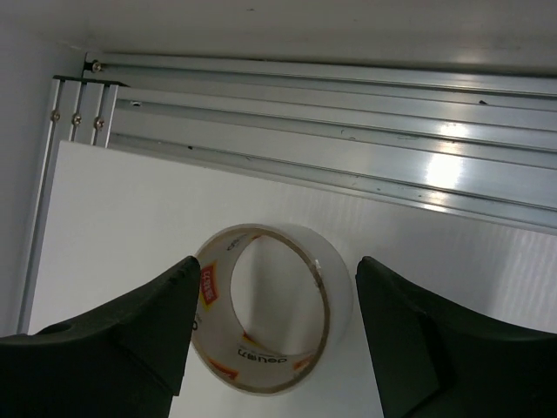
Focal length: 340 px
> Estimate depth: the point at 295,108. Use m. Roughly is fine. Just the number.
0.22
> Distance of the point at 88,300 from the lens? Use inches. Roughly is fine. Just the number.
11
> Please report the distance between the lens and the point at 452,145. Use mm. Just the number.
186
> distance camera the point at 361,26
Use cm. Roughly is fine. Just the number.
18
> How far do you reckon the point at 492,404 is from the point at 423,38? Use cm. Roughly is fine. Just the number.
18
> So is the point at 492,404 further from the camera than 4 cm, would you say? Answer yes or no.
Yes
